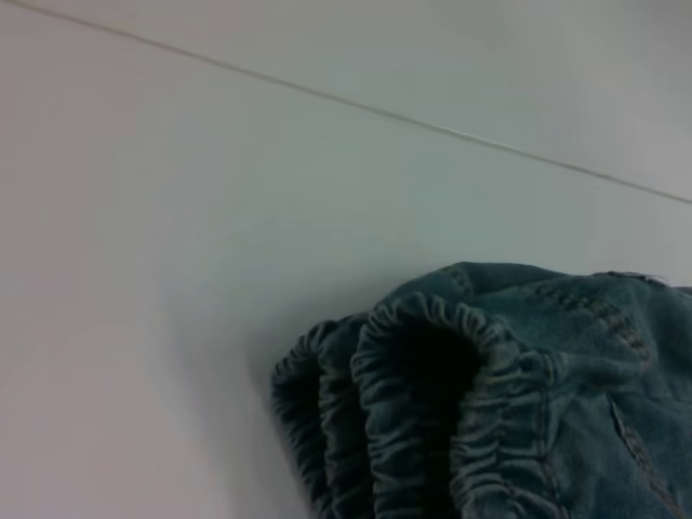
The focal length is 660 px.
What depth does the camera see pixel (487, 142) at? Approx. 42.0cm.
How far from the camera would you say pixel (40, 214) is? Approx. 23.0cm.
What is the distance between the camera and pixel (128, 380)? Approx. 20.6cm.
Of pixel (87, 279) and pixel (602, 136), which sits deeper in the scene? Pixel (602, 136).
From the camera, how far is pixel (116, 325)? Approx. 21.6cm.
